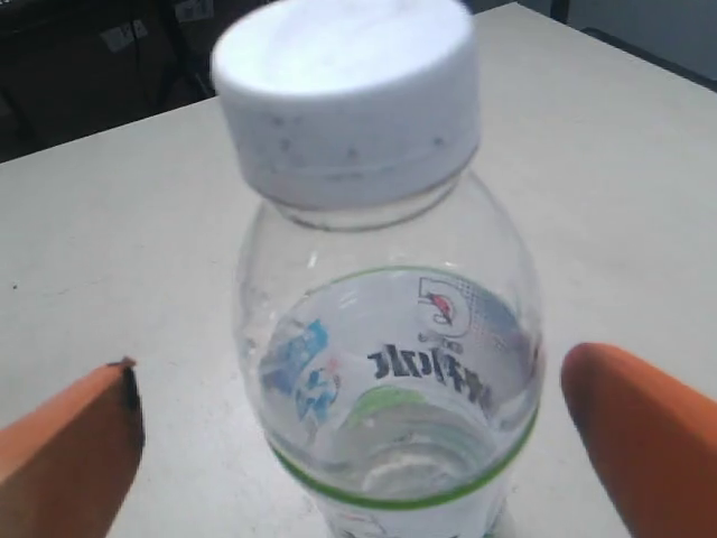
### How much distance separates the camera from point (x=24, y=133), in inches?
59.2

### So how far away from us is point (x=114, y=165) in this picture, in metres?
0.518

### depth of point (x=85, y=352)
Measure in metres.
0.348

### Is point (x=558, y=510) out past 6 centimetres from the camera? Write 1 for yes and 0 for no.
1

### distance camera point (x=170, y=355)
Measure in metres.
0.334

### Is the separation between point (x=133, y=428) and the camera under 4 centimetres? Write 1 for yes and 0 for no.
0

